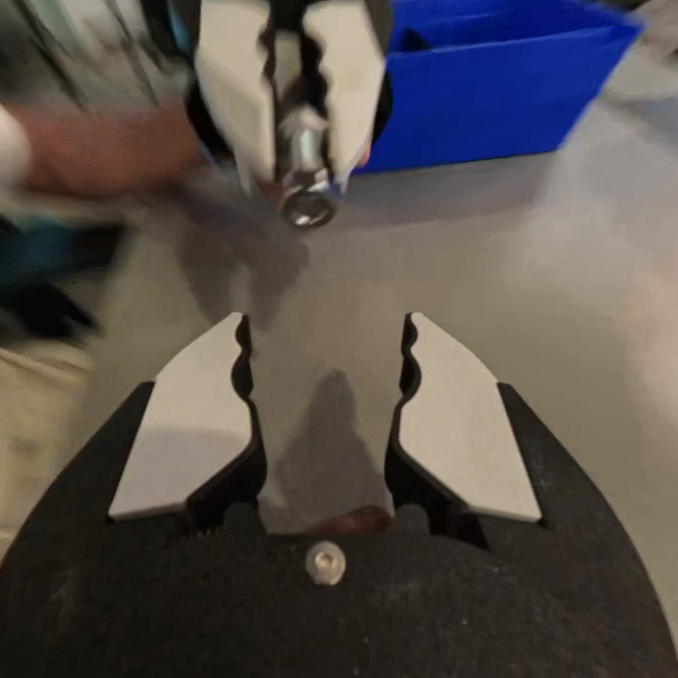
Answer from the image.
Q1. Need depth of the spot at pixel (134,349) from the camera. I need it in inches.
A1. 8.8 in or so.

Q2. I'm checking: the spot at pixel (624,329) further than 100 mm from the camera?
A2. Yes.

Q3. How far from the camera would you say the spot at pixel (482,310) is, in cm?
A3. Maybe 24.3 cm.

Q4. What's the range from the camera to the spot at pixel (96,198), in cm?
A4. Close to 32.7 cm.

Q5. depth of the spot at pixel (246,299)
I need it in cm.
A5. 25.0 cm or so.

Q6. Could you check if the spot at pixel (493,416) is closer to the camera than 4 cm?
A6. No.

